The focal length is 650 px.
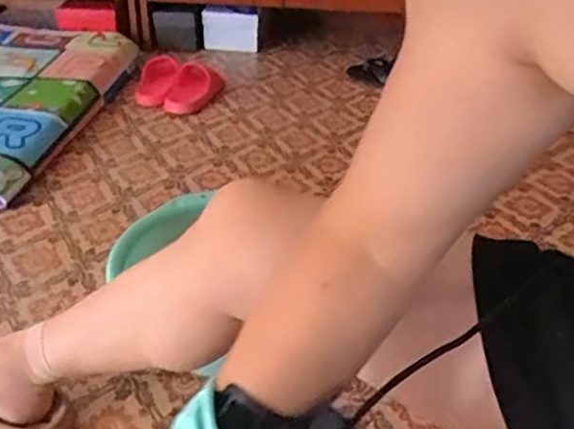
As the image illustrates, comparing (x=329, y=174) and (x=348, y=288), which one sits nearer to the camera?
(x=348, y=288)

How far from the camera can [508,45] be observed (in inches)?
10.77

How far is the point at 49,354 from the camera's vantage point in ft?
2.363

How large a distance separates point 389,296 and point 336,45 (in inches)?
55.42

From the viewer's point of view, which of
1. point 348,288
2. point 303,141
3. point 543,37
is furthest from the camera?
point 303,141

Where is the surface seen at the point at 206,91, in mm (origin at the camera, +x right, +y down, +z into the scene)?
(-191, -293, 1530)

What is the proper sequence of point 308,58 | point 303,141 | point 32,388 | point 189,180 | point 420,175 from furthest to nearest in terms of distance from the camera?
point 308,58 > point 303,141 > point 189,180 > point 32,388 > point 420,175

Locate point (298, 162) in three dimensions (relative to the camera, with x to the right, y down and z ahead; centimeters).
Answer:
(2.5, -10.8, 134.8)

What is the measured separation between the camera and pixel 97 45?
63.80 inches

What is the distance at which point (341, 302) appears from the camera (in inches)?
15.83

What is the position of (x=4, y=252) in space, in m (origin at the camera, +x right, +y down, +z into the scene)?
(-0.466, 0.063, 1.047)

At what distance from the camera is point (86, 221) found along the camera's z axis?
113.4 centimetres

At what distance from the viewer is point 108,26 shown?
1.733 m

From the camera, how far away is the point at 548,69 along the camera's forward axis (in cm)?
27.1

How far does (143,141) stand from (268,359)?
1045mm

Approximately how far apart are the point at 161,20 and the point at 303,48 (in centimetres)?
38.4

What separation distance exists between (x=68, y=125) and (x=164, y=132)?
0.205m

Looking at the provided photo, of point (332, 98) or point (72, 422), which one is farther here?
point (332, 98)

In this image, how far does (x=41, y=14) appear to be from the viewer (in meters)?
1.986

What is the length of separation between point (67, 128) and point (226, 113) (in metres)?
0.361

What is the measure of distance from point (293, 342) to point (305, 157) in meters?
0.974

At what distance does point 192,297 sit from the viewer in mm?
586

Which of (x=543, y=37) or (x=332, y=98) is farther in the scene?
(x=332, y=98)
